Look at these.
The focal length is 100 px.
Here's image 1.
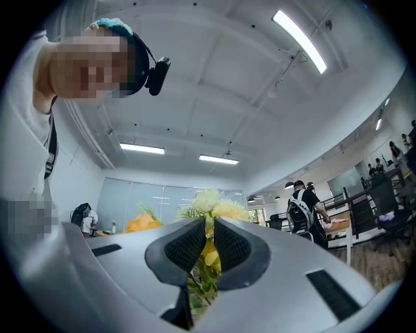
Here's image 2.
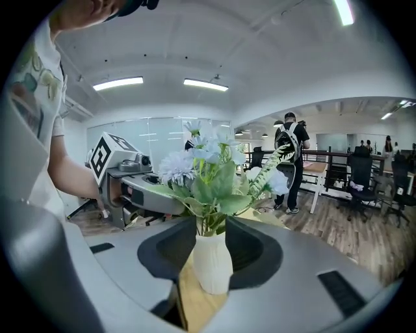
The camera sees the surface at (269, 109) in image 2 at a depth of 269 cm.
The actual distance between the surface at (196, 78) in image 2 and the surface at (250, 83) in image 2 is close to 203 cm.
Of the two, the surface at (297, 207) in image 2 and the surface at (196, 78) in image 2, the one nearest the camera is the surface at (297, 207) in image 2.
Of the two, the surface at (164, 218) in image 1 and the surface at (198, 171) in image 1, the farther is the surface at (198, 171) in image 1.
